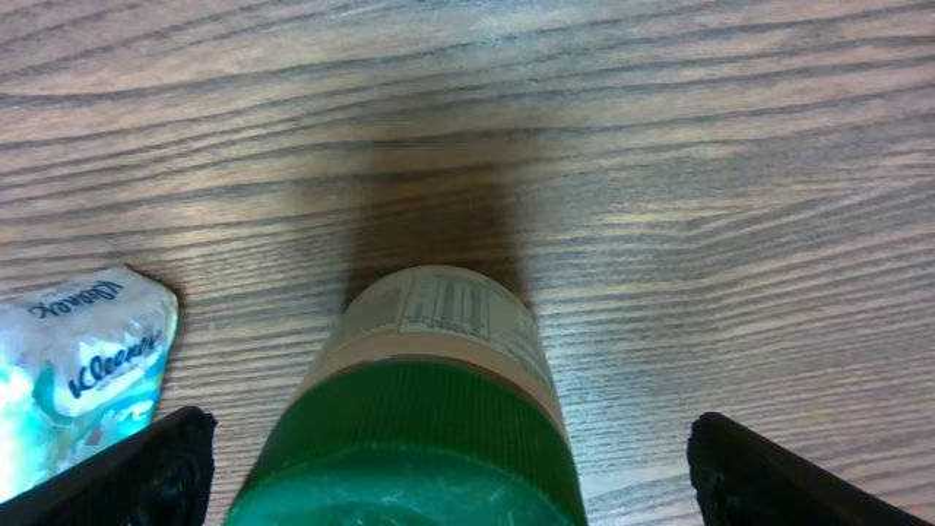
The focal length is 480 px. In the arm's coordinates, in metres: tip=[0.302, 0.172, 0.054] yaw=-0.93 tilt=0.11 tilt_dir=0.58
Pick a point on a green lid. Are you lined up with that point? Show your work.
Green lid: at (424, 424)
Going straight down, the gripper lands at: (462, 309)
Gap right in the picture ≈ -0.006 m
Gap up in the picture ≈ 0.014 m, after correcting for the viewing angle (in raw pixels, the point is below the landing spot)
Picture right, in the arm's axes = (cos(yaw), sin(yaw)) = (cos(-0.93), sin(-0.93)) = (0.598, -0.802)
Picture up, in the arm's axes = (-sin(yaw), cos(yaw)) = (0.802, 0.598)
Move = gap right × picture right + gap up × picture up = -0.006 × (0.598, -0.802) + 0.014 × (0.802, 0.598) = (0.008, 0.013) m
Target = tip + move = (0.302, 0.172) + (0.008, 0.013) = (0.310, 0.185) m
Length of the move = √(0.008² + 0.013²) = 0.015 m
Lined up (within 0.02 m)? 0.015 < 0.02, so yes
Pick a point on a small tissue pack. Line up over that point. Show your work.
Small tissue pack: at (73, 364)
Going straight down, the gripper lands at: (462, 309)
Gap right in the picture ≈ -0.095 m
Gap up in the picture ≈ 0.003 m
Picture right, in the arm's axes = (cos(yaw), sin(yaw)) = (cos(-0.93), sin(-0.93)) = (0.598, -0.802)
Picture up, in the arm's axes = (-sin(yaw), cos(yaw)) = (0.802, 0.598)
Move = gap right × picture right + gap up × picture up = -0.095 × (0.598, -0.802) + 0.003 × (0.802, 0.598) = (-0.054, 0.078) m
Target = tip + move = (0.302, 0.172) + (-0.054, 0.078) = (0.248, 0.250) m
Length of the move = √((-0.054)² + 0.078²) = 0.095 m
Already lined up (within 0.02 m)? 0.095 ≥ 0.02, so no
